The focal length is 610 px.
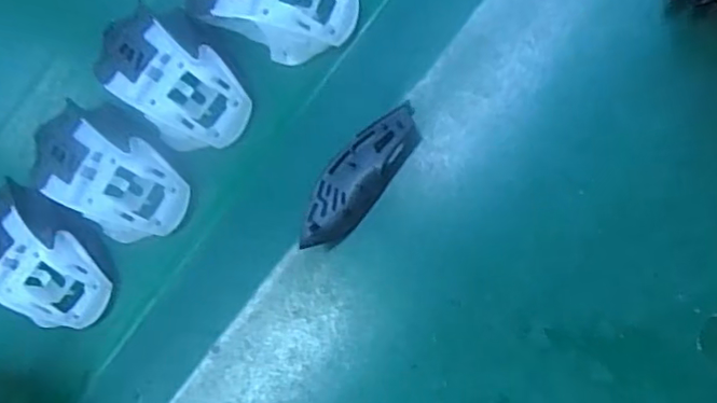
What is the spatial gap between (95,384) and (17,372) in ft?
0.169

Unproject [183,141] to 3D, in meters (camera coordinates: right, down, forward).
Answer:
(-0.108, -0.036, 0.413)

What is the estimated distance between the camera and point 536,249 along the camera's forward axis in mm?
344

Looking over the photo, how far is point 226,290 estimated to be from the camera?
398 mm

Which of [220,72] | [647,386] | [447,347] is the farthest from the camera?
[220,72]

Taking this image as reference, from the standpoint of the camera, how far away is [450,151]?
0.365 metres

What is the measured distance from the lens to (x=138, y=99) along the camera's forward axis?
405 mm

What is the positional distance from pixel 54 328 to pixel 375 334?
0.219m

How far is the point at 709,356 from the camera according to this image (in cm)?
30.4

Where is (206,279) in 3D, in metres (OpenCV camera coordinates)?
(-0.095, 0.051, 0.404)

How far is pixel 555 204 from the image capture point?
1.130 feet

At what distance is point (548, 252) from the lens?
0.341 metres

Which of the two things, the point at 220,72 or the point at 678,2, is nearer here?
the point at 678,2

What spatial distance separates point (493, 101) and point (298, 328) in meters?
0.180

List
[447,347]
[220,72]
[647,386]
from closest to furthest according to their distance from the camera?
[647,386], [447,347], [220,72]

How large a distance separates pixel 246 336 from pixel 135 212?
0.354 ft

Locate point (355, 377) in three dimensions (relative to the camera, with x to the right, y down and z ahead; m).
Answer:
(-0.001, 0.106, 0.363)

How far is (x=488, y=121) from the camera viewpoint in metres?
0.365

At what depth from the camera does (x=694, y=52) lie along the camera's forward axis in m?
0.335

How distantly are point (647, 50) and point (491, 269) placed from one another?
154mm

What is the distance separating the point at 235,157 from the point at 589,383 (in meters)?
0.260

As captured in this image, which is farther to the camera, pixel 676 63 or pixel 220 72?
pixel 220 72

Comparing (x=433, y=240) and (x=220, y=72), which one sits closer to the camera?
(x=433, y=240)
